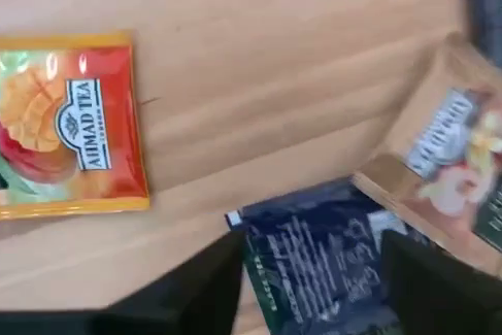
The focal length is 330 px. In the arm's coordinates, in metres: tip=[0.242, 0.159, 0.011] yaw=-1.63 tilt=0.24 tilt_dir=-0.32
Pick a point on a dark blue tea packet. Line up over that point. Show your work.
Dark blue tea packet: pixel (314, 228)
Going straight down, the gripper lands at: (308, 233)
Gap right in the image: about 0.003 m
Gap up in the image: about 0.001 m
Image right, in the arm's axes = (cos(yaw), sin(yaw)) = (cos(-1.63), sin(-1.63)) = (-0.059, -0.998)
Image up, in the arm's axes = (-sin(yaw), cos(yaw)) = (0.998, -0.059)
Move = gap right * image right + gap up * image up = 0.003 * (-0.059, -0.998) + 0.001 * (0.998, -0.059) = (0.001, -0.003) m
Goal = tip + move = (0.242, 0.159) + (0.001, -0.003) = (0.243, 0.156) m
Distance to move = sqrt(0.001^2 + (-0.003)^2) = 0.003 m
Already lined up (within 0.02 m)? 0.003 < 0.02, so yes
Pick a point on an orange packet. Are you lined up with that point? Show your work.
Orange packet: pixel (46, 158)
Going straight down, the gripper lands at: (308, 233)
Gap right in the image: about -0.097 m
Gap up in the image: about 0.028 m
Image right, in the arm's axes = (cos(yaw), sin(yaw)) = (cos(-1.63), sin(-1.63)) = (-0.059, -0.998)
Image up, in the arm's axes = (-sin(yaw), cos(yaw)) = (0.998, -0.059)
Move = gap right * image right + gap up * image up = -0.097 * (-0.059, -0.998) + 0.028 * (0.998, -0.059) = (0.034, 0.095) m
Goal = tip + move = (0.242, 0.159) + (0.034, 0.095) = (0.276, 0.254) m
Distance to move = sqrt(0.034^2 + 0.095^2) = 0.101 m
Lined up (within 0.02 m)? 0.101 >= 0.02, so no
